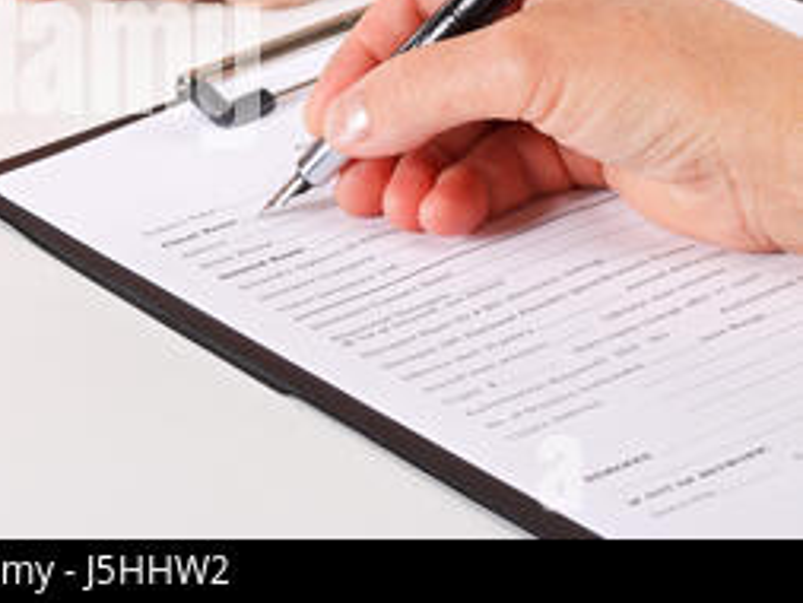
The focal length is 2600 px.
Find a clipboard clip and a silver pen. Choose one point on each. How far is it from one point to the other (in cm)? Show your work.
Clipboard clip: pixel (261, 99), depth ≈ 78.3 cm
Silver pen: pixel (468, 11), depth ≈ 73.0 cm
Gap across the image ≈ 6.0 cm
Depth gap = 78.3 - 73.0 = 5.3 cm
Straight-line distance = √(gap across the image² + depth gap²) = √(6.0² + 5.3²) = 8.0 cm
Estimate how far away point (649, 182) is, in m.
0.713
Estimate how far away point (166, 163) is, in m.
0.754
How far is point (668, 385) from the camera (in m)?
0.651
